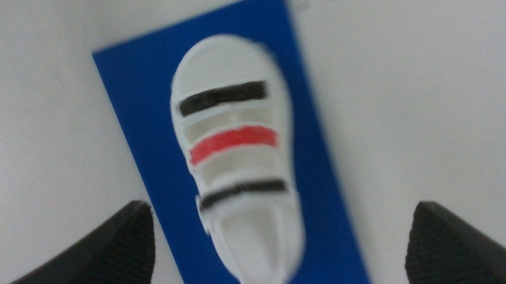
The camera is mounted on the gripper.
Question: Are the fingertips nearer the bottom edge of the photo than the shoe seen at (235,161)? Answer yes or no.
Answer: Yes.

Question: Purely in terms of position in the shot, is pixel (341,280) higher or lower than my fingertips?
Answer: Lower.

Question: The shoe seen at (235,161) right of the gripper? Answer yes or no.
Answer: No.

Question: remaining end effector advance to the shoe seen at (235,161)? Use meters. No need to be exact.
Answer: 0.07 m.

